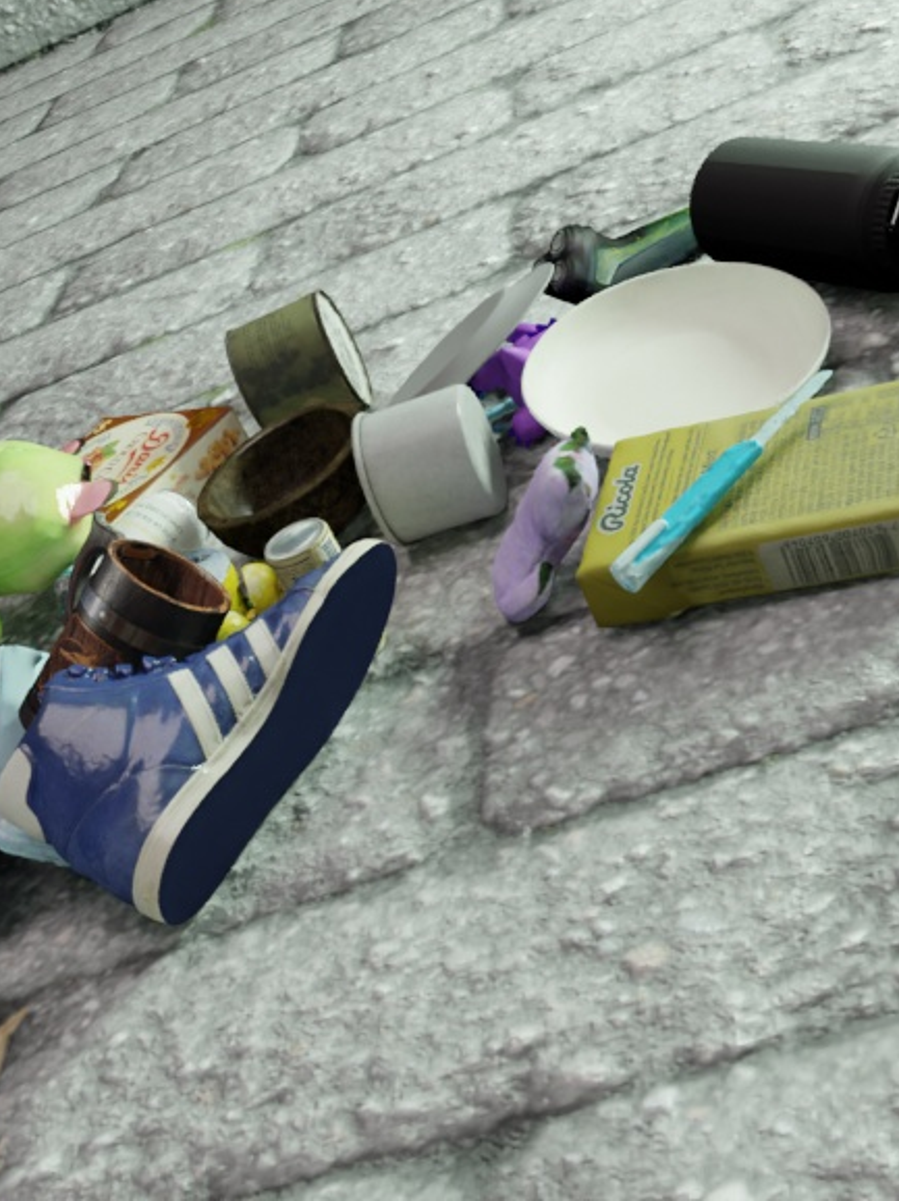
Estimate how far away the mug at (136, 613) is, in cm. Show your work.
Edge pixels: (100, 525), (24, 726)
Real span parallel to the image plane ≈ 11.8 cm
Apparent span = sqrt((100 - 24)^2 + (726 - 525)^2) = 215 px
Focal length ≈ 1910 px
Distance from the camera = focal length * real span / apparent span = 1910 * 11.8 / 215 = 104.8 cm
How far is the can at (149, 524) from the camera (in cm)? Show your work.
Edge pixels: (58, 592), (213, 537)
Real span parallel to the image plane ≈ 10.6 cm
Apparent span = sqrt((213 - 58)^2 + (592 - 537)^2) = 164 px
Distance from the camera = focal length * real span / apparent span = 1910 * 10.6 / 164 = 123.5 cm
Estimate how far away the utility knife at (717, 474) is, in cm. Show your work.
Edge pixels: (825, 368), (618, 584)
Real span parallel to the image plane ≈ 14.8 cm
Apparent span = sqrt((825 - 618)^2 + (584 - 368)^2) = 299 px
Distance from the camera = focal length * real span / apparent span = 1910 * 14.8 / 299 = 94.5 cm
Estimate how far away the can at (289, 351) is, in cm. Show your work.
Edge pixels: (309, 294), (360, 412)
Real span parallel to the image plane ≈ 9.1 cm
Apparent span = sqrt((360 - 309)^2 + (412 - 294)^2) = 129 px
Distance from the camera = focal length * real span / apparent span = 1910 * 9.1 / 129 = 134.7 cm
